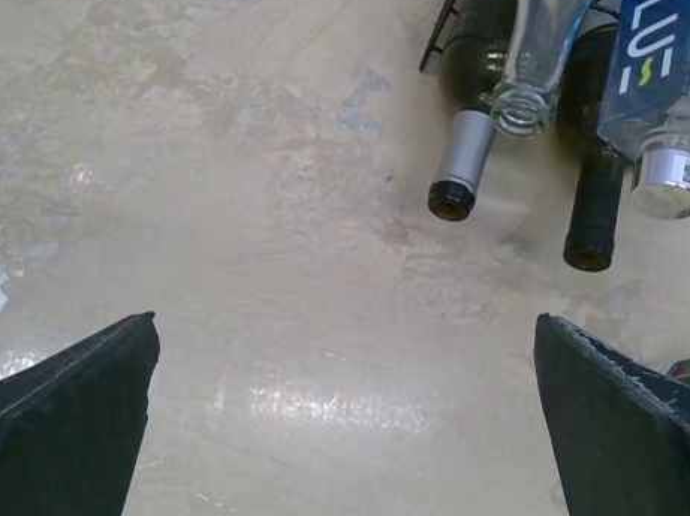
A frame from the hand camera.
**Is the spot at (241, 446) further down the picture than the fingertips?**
yep

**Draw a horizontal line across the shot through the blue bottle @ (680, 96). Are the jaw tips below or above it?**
below

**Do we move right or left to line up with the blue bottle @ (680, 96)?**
right

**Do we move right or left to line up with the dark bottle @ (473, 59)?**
right

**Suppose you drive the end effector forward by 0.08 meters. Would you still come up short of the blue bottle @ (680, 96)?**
yep

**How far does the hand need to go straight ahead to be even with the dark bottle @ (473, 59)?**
about 0.277 meters

